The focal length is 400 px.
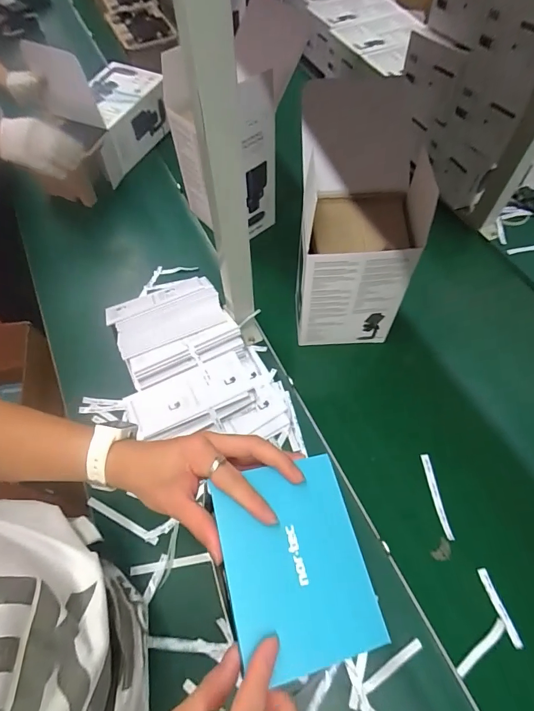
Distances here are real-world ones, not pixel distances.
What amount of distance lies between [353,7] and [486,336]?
938mm

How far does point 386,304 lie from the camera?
0.598 metres

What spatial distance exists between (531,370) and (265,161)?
58.9cm

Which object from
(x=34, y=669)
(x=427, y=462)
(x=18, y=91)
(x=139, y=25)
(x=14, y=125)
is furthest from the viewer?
(x=139, y=25)

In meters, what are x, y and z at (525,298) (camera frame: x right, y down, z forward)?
(0.464, -0.102, 0.710)

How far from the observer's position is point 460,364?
0.747 m

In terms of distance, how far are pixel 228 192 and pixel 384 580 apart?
663 mm

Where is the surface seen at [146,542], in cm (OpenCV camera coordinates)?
(-16.4, 25.5, 54.0)

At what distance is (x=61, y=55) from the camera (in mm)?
783

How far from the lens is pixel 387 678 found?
1.521 feet

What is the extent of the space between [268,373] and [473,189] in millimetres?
560

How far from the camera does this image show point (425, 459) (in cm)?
59.4

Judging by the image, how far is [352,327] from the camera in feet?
2.105

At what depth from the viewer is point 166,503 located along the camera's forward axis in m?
0.331

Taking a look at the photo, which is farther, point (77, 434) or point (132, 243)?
point (132, 243)

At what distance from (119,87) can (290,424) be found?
0.863m

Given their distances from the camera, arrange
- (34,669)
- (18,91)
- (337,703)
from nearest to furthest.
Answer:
1. (34,669)
2. (337,703)
3. (18,91)

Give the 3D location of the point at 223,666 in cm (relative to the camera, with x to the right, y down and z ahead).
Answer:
(-3.1, 22.4, 28.5)

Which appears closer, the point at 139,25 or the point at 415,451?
the point at 415,451

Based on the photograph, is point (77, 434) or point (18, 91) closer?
point (77, 434)

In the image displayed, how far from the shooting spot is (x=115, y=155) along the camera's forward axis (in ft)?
2.898

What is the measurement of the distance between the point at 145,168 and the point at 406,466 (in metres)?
0.833

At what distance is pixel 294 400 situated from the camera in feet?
2.127
